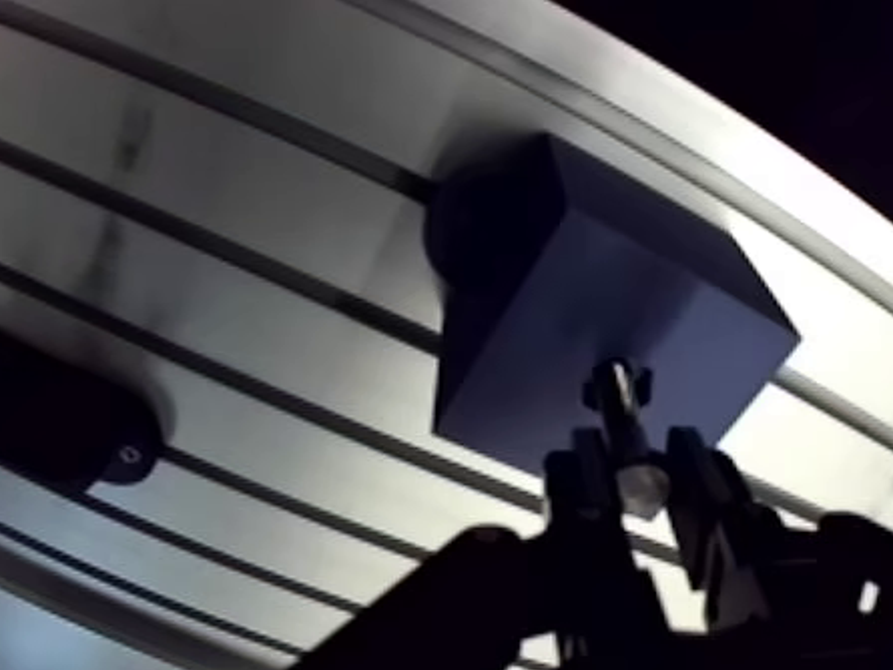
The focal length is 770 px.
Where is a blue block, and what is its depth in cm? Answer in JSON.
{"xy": [594, 277], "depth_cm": 18.6}
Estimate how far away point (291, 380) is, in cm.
28.4
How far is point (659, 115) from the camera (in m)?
0.23
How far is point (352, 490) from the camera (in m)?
0.32
